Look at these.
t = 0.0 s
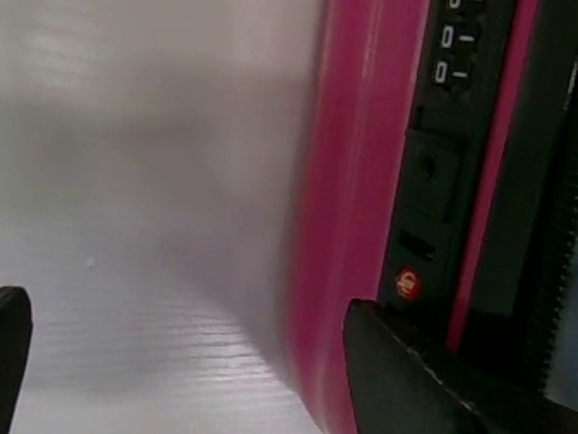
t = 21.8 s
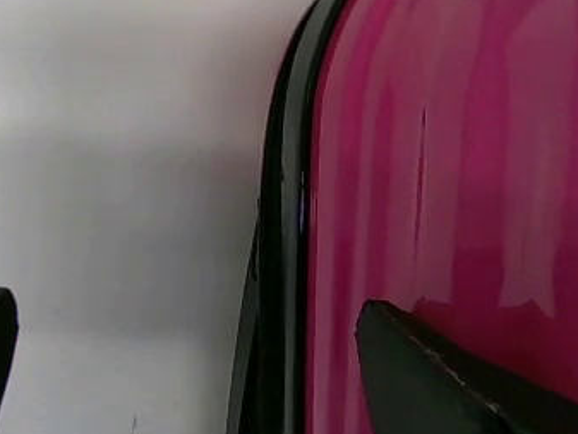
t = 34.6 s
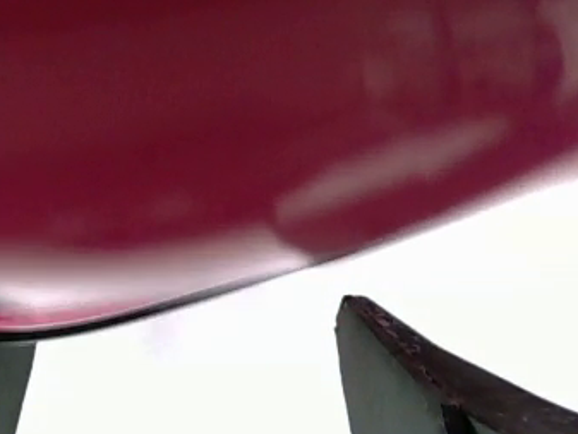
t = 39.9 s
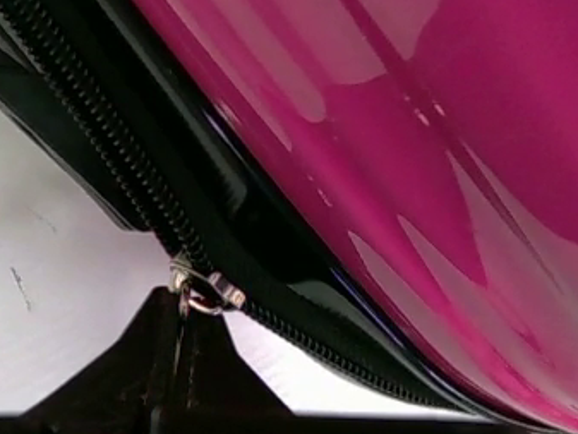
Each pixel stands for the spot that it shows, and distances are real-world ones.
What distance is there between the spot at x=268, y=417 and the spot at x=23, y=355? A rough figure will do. 21cm
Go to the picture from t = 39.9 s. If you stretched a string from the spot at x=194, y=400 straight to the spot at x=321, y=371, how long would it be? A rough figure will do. 20cm
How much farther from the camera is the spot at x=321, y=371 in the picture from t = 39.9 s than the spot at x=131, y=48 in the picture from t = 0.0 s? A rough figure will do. 9cm
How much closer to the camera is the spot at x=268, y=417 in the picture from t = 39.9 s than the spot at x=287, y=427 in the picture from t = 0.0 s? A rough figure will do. 21cm
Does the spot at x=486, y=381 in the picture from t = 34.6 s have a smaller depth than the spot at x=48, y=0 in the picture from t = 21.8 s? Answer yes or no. yes
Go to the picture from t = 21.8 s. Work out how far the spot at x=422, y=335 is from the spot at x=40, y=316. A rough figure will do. 21cm
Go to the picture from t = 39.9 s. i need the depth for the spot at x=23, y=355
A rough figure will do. 22cm
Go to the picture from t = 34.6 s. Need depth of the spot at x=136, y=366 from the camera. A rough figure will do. 23cm
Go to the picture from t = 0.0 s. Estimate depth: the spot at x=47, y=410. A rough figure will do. 21cm
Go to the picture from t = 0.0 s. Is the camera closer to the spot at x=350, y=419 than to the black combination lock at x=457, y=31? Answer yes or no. no
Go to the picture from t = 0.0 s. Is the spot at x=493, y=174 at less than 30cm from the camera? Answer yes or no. yes
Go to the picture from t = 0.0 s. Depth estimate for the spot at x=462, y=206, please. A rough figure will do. 13cm
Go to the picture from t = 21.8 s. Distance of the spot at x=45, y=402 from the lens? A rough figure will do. 29cm
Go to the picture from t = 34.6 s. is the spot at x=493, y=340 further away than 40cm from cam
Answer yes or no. no
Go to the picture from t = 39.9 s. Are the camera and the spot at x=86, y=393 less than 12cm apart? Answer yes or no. yes
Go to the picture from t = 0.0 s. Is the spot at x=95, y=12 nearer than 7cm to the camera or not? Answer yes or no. no
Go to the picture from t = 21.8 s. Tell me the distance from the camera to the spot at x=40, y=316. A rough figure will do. 28cm
